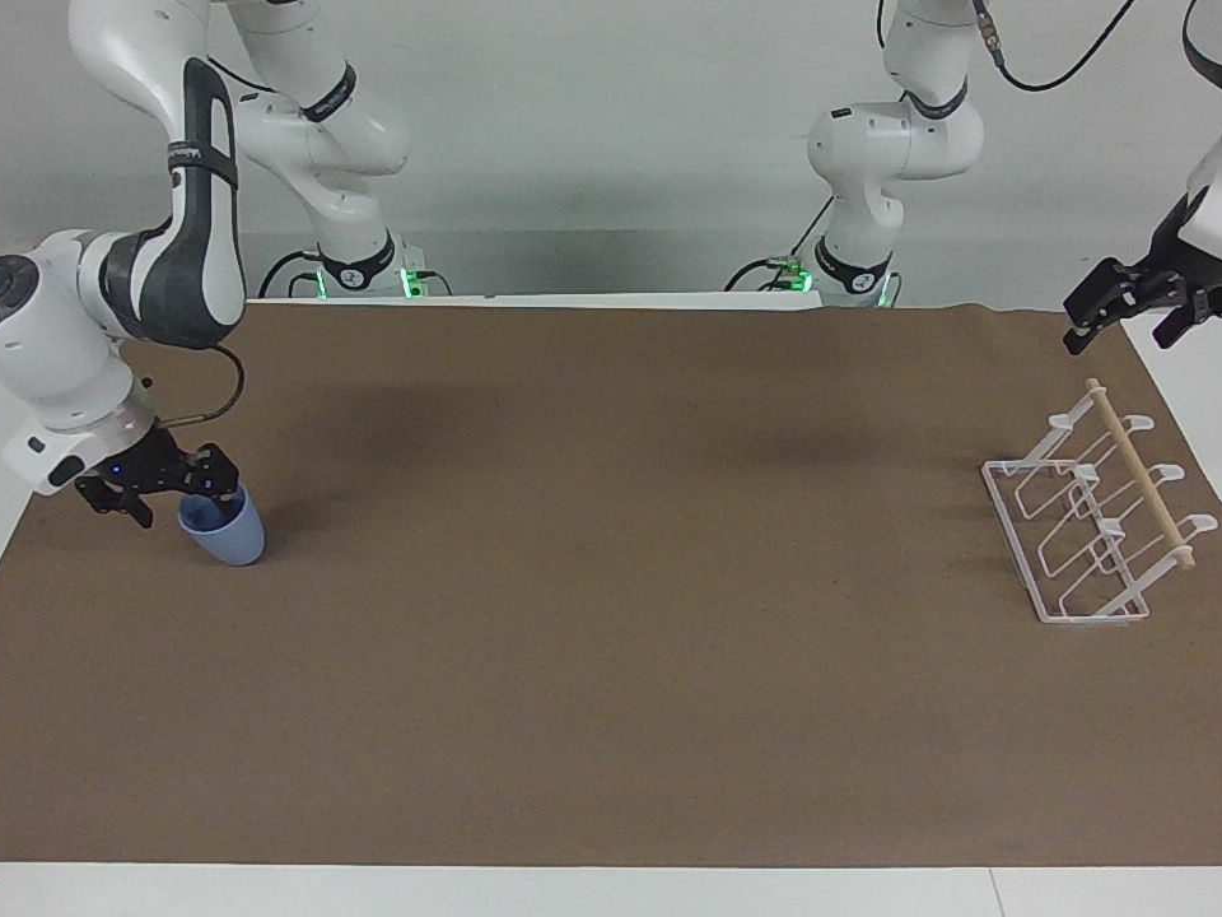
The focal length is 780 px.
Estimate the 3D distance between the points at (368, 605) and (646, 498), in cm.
37.5
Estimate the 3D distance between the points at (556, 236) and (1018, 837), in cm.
153.2
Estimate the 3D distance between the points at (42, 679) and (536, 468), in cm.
61.9
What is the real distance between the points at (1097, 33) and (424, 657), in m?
1.706
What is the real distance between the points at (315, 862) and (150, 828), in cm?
17.5
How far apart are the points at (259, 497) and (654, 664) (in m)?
0.555
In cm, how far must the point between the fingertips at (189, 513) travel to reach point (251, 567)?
10.9
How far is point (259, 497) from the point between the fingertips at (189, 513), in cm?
13.6
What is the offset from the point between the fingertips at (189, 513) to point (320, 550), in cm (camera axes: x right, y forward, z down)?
11.6, 9.5, 5.3
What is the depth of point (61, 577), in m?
0.954
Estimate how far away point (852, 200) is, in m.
1.190
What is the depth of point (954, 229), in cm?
192.7
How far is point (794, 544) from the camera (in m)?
1.004
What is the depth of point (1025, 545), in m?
0.996
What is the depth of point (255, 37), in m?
0.945
